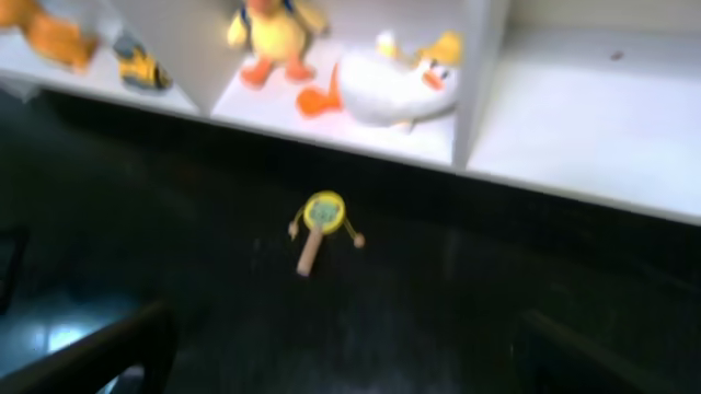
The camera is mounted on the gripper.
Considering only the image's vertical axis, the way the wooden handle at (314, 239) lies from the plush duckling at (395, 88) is down.
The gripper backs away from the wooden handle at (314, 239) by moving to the right.
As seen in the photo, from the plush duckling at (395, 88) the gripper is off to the left.
